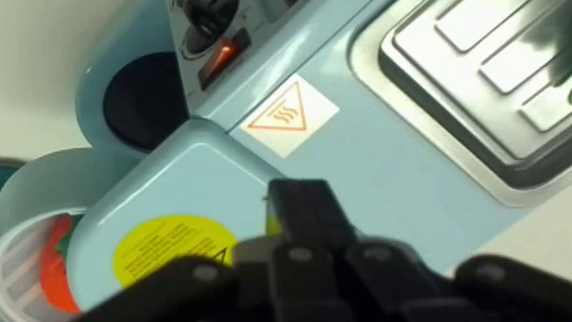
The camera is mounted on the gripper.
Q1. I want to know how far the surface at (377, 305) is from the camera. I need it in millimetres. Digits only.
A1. 117

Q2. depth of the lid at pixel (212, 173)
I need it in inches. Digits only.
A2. 12.2

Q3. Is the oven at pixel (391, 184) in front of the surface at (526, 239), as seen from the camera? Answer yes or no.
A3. yes

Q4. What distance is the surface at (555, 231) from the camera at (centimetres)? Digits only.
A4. 72.8

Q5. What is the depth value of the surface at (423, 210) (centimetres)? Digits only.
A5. 36.2

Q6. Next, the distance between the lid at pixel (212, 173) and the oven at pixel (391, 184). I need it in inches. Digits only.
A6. 3.6

